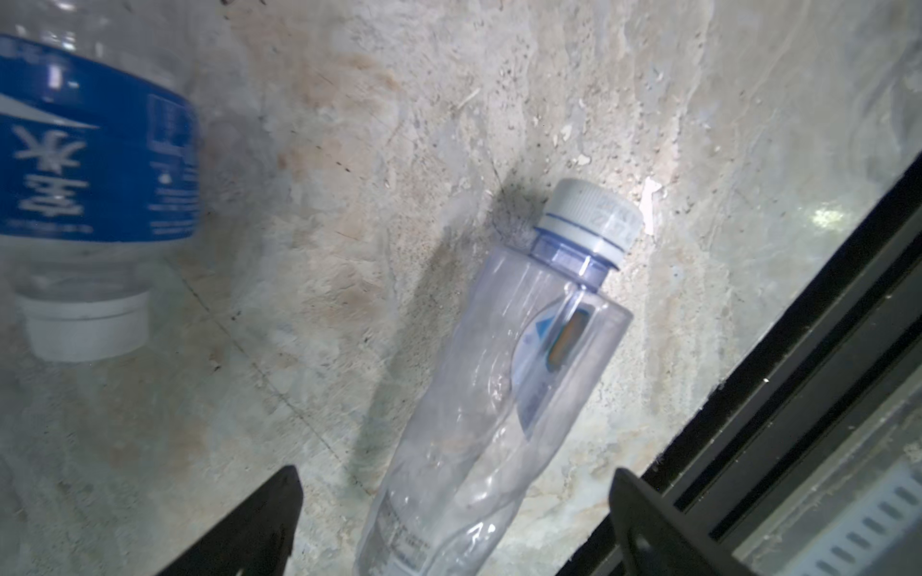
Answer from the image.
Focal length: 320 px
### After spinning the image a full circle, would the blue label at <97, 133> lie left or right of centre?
Left

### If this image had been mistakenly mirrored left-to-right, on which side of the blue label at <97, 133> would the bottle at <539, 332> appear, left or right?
Left

